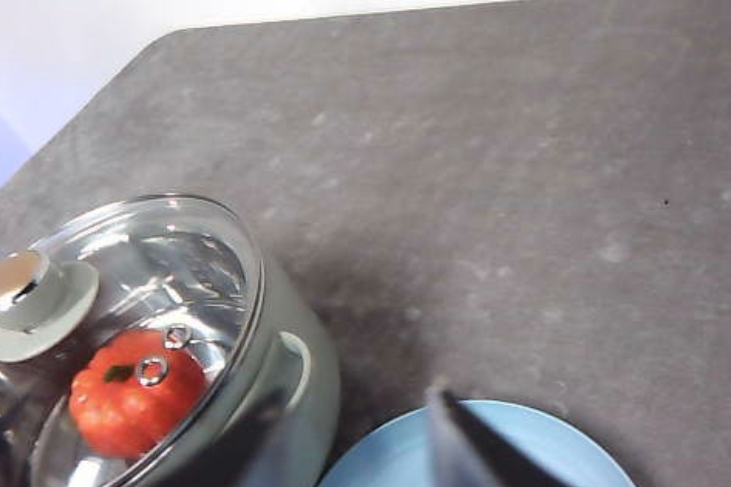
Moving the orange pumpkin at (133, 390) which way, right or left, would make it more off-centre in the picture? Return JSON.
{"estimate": "left"}
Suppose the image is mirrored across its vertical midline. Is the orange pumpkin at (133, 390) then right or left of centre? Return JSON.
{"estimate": "right"}
